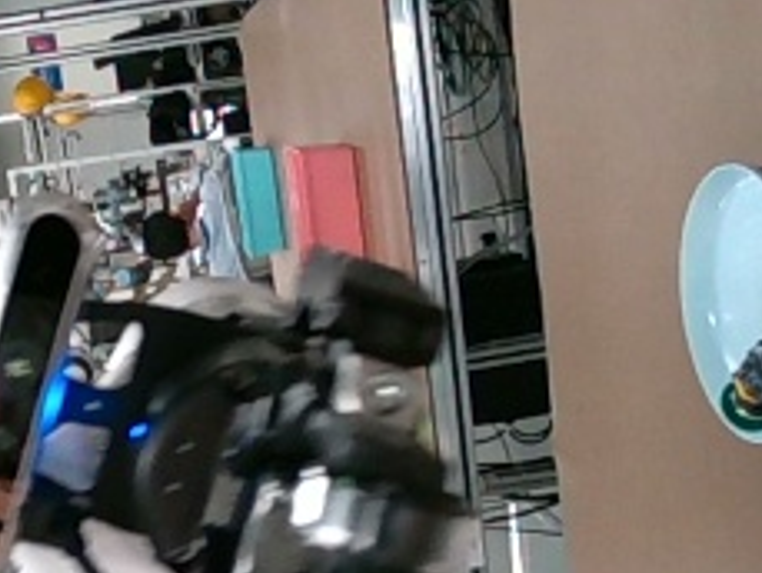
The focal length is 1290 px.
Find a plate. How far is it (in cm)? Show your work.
Position in the image: (753, 271)
Endpoints: (757, 171), (757, 441)
Size in the image = 441 - 171 = 270 px
Actual size ~ 17.7 cm
Distance from the camera = focal length * actual size / size in the image = 1290 * 17.7 / 270 = 84.6 cm
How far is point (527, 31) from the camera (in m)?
1.27
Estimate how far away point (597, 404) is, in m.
1.23
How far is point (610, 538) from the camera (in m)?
1.25
